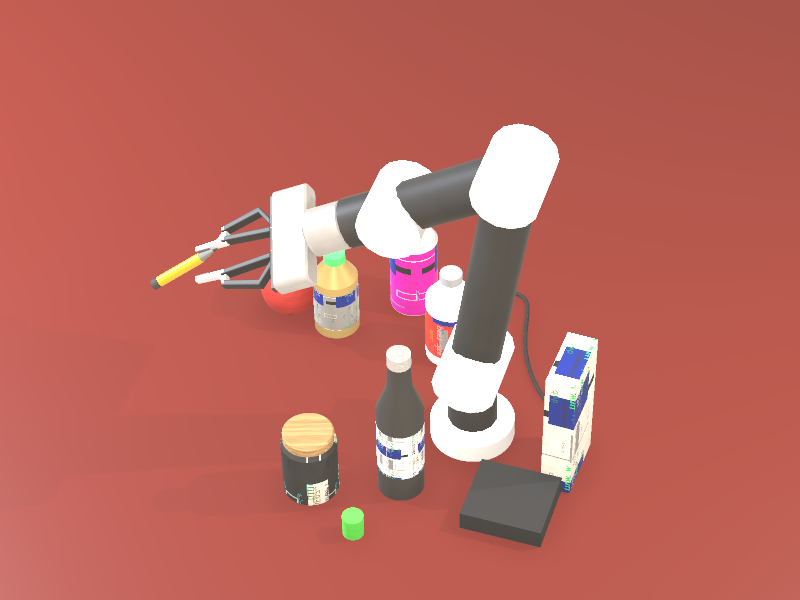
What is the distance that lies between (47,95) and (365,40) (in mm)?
517

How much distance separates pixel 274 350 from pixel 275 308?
0.202ft

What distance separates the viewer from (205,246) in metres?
2.598

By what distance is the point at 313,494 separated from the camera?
253.9 cm

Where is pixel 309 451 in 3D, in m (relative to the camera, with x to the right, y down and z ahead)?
(-0.111, 0.186, 2.489)

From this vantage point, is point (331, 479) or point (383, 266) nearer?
point (331, 479)

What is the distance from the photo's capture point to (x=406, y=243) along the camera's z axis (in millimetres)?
2462

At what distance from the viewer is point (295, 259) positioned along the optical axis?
2512 millimetres

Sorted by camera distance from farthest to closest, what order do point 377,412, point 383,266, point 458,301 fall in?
point 383,266
point 458,301
point 377,412

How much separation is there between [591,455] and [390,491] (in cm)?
26.9

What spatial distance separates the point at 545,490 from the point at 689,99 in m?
0.875

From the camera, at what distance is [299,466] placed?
250.6 cm

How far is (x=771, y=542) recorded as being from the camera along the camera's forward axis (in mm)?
2506

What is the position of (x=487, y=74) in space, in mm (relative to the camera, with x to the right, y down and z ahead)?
(139, -357, 3216)

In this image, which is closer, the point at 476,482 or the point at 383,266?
the point at 476,482

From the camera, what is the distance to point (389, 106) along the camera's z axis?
315.9 centimetres

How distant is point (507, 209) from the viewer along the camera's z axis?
2.311 meters
